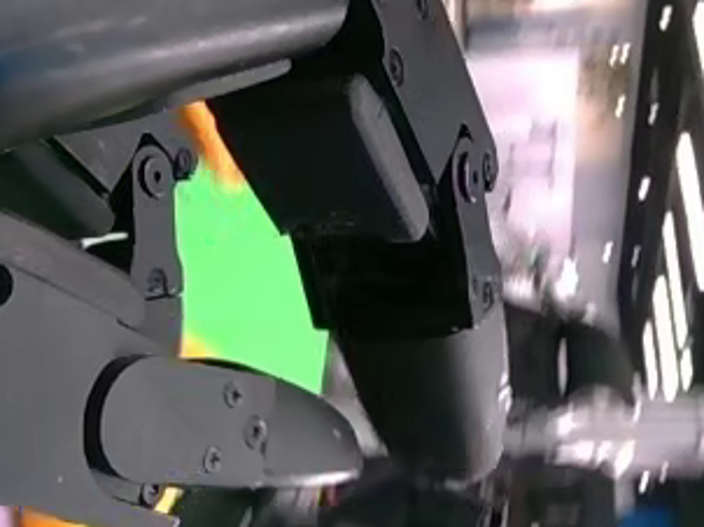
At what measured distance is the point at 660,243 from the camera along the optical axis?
5.937 metres

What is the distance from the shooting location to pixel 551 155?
18.626 feet

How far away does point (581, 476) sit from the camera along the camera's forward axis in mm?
3213

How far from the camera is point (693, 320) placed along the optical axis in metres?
6.076

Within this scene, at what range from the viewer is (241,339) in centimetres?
66.7

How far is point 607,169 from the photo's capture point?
5716 millimetres

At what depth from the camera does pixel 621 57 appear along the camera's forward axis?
17.626 ft

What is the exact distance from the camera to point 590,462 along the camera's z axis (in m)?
3.028

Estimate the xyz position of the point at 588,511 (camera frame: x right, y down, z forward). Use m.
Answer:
(0.856, 0.898, 3.269)

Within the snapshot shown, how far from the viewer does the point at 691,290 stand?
6.019 metres
